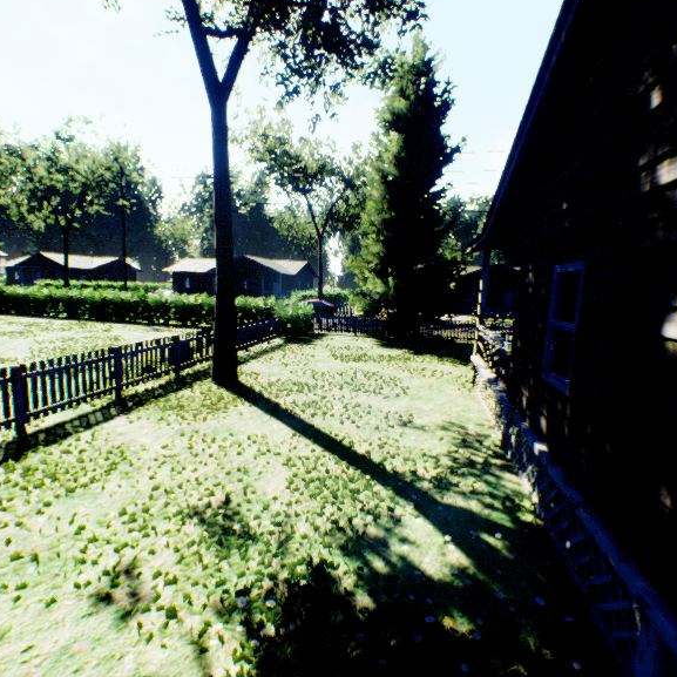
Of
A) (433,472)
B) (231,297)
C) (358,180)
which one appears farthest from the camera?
(358,180)

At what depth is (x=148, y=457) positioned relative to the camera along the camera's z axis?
21.8 ft

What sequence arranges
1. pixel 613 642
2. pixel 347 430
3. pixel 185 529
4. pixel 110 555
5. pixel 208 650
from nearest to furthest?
1. pixel 208 650
2. pixel 613 642
3. pixel 110 555
4. pixel 185 529
5. pixel 347 430

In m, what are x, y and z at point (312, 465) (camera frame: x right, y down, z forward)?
(-0.46, 2.25, 6.64)

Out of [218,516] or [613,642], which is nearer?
[613,642]

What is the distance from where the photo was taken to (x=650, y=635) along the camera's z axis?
277 cm

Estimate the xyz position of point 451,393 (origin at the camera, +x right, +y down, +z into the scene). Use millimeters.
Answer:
(3477, 1705, 11659)

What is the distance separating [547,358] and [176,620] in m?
5.47

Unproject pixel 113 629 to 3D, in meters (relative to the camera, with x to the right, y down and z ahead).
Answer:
(-2.05, 2.64, 3.36)

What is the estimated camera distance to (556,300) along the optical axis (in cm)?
529

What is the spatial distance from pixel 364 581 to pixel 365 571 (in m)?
0.14

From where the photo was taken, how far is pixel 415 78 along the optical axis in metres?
21.0

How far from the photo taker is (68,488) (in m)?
5.44

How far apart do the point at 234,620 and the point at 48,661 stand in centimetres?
149

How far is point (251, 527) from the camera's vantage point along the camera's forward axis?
15.8ft

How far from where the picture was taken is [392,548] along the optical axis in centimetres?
461

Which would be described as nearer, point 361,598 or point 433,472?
point 361,598

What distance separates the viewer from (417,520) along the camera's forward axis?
512cm

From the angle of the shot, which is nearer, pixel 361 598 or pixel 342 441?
pixel 361 598

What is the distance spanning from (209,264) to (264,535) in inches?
2378

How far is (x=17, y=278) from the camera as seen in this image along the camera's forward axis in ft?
235

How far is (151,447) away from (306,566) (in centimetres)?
426

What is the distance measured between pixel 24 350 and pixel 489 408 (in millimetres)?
18037
